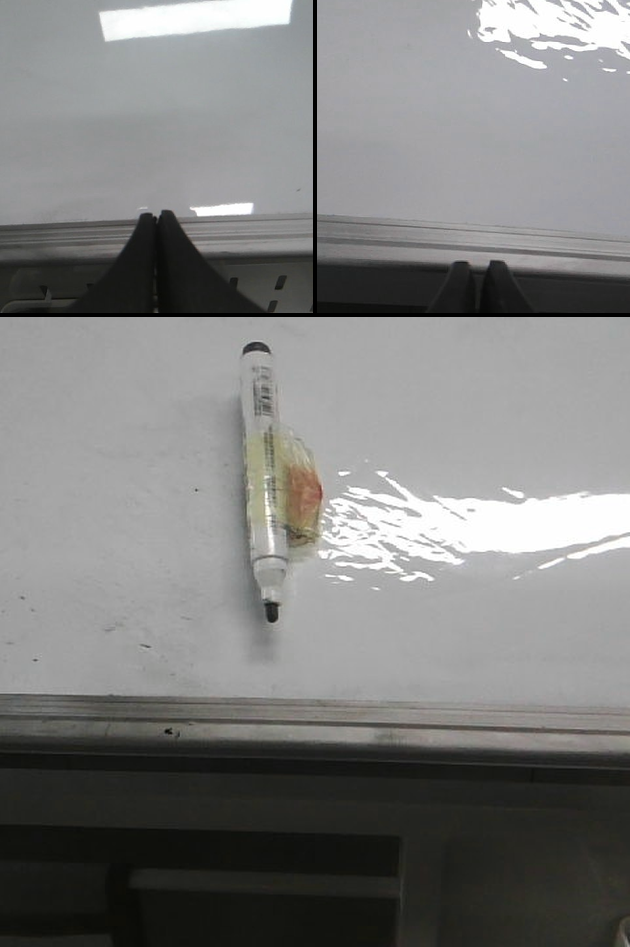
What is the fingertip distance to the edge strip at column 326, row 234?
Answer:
The distance separating the edge strip at column 326, row 234 from the fingertips is 8.0 cm.
